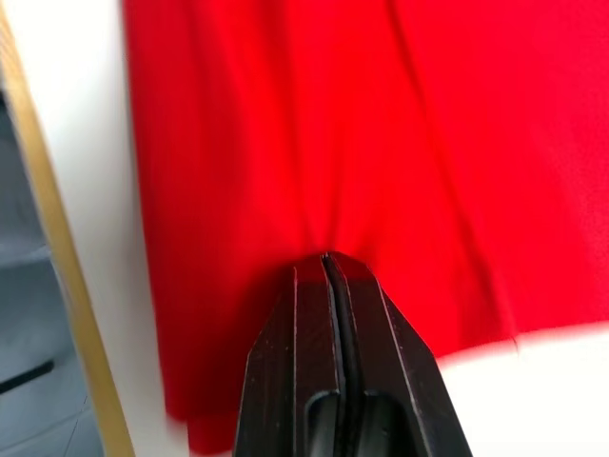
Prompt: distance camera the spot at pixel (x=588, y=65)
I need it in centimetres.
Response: About 10.3 centimetres

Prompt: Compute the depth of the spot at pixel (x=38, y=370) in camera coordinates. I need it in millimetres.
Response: About 771 millimetres

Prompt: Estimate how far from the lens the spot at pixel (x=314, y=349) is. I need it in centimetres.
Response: About 6.0 centimetres

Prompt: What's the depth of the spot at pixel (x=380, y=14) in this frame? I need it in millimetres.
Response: About 98 millimetres

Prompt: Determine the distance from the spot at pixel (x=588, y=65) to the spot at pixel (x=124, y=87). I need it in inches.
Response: About 5.0 inches

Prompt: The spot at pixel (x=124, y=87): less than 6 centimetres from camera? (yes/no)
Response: No

